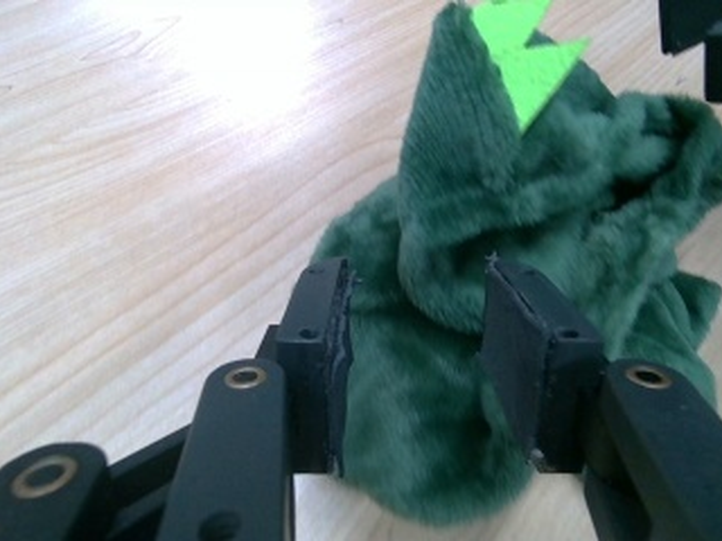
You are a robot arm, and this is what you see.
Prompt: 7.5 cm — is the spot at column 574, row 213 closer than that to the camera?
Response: No

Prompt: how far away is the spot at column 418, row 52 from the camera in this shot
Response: 28.7 cm

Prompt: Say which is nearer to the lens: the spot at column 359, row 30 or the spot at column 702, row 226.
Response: The spot at column 702, row 226

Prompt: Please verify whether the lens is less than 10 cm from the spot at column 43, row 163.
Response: No

